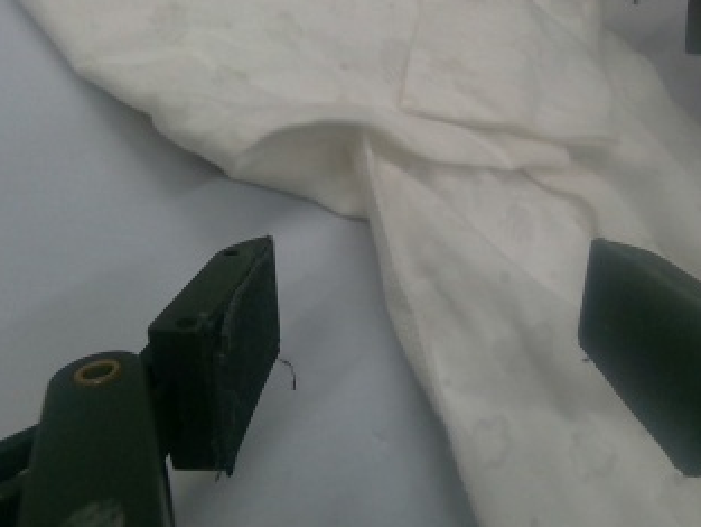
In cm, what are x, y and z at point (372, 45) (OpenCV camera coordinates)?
(0.9, -8.4, 18.8)

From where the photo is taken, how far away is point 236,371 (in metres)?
0.077

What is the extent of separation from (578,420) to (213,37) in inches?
6.95

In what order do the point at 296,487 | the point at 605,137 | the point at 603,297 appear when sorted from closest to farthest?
1. the point at 603,297
2. the point at 296,487
3. the point at 605,137

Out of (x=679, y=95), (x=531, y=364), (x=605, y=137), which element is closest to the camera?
(x=531, y=364)

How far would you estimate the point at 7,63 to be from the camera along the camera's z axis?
0.510 ft

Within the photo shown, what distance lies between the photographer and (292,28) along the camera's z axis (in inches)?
7.22

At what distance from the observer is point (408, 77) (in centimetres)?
18.9

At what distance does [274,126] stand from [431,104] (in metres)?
0.082

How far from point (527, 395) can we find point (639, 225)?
92 mm

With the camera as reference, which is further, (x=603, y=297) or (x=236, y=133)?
(x=236, y=133)

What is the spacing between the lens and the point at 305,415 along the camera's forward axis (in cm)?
13.0

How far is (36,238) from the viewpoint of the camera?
134 mm

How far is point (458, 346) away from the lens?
13.9 cm

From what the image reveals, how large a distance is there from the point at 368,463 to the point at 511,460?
42mm

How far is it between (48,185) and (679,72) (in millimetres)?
308

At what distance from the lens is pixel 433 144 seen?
16.7 cm

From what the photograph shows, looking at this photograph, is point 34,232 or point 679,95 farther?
point 679,95

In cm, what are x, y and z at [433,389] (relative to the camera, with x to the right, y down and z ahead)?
(2.3, 3.4, 13.0)

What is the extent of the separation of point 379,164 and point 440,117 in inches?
1.87

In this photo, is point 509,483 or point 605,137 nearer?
point 509,483

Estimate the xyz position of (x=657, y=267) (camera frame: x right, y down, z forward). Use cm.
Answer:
(5.3, 0.1, 8.1)

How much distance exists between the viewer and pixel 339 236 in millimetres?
157
